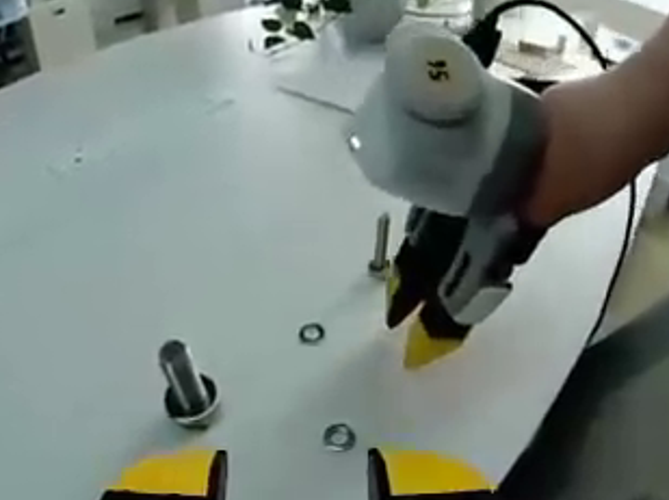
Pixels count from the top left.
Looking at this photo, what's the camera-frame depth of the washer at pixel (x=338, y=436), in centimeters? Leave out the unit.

27.7

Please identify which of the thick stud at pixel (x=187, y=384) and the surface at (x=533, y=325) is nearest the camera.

thick stud at pixel (x=187, y=384)

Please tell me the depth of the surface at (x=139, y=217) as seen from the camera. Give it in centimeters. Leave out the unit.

44.4

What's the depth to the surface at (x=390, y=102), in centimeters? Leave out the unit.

17.2

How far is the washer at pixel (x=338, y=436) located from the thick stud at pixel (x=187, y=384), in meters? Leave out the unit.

0.102

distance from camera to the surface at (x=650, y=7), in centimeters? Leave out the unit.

180.2

